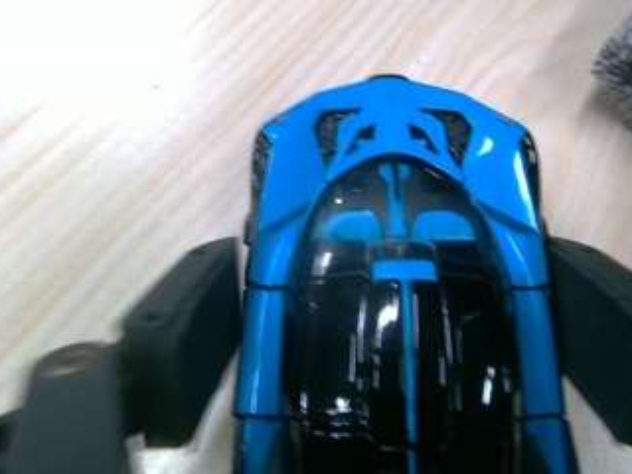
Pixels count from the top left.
[request] Say whether the spot at column 607, row 74 is located less than 23 centimetres from the camera that shot this. Write 1 for yes and 0 for no.
[reply] 1
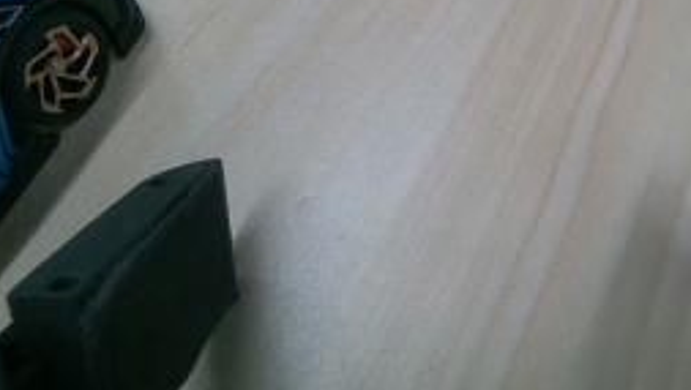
[request] Say whether the spot at column 574, row 39 is located less than 30 centimetres from the camera that shot this. Write 1 for yes and 0 for no.
[reply] 1
